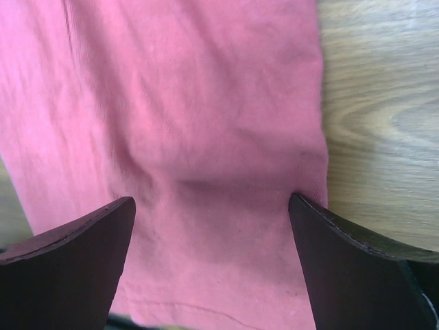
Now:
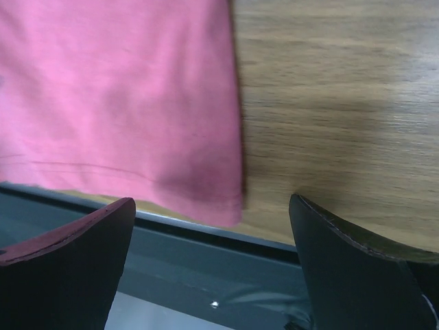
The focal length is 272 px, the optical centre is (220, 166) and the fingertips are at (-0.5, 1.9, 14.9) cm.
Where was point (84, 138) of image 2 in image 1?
[181, 282]
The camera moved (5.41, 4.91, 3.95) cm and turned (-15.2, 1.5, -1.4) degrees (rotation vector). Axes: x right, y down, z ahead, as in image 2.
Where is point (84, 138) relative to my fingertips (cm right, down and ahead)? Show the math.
Match in image 1: (181, 282)
Lens distortion: small
With the camera's turn undone = (181, 282) rotated by (15.2, -1.5, 1.4) degrees = (175, 203)
Parallax in x = 175 - 84 = 91 px
Pixels from centre = 175 - 220 = -45 px
Depth = (focal length · move right - pixels from centre · move ahead) / parallax = (272 · 5.41 - (-45) · 3.95) / 91 = (1471.52 - (-177.75)) / 91 = 1649.27 / 91 = 18.1 cm
Right of the camera ≈ -9.2 cm
Down from the camera ≈ -1.9 cm
From the fingertips = (right, down, depth) - fingertips = (-9.2, -1.9, 18.1) - (-0.5, 1.9, 14.9) = (-8.7, -3.8, 3.2) cm
Between the fingers? no
